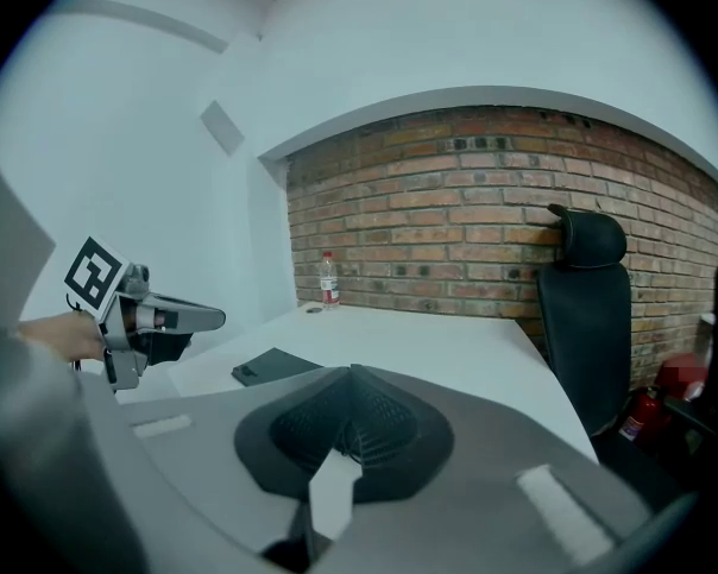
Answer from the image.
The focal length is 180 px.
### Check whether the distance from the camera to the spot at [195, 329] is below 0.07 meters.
No.

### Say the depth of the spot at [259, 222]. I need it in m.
0.656 meters.

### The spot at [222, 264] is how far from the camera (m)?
0.644 meters.

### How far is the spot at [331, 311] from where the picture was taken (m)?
0.671 meters.

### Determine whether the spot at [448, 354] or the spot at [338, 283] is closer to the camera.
The spot at [448, 354].

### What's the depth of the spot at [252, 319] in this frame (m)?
0.707 meters.

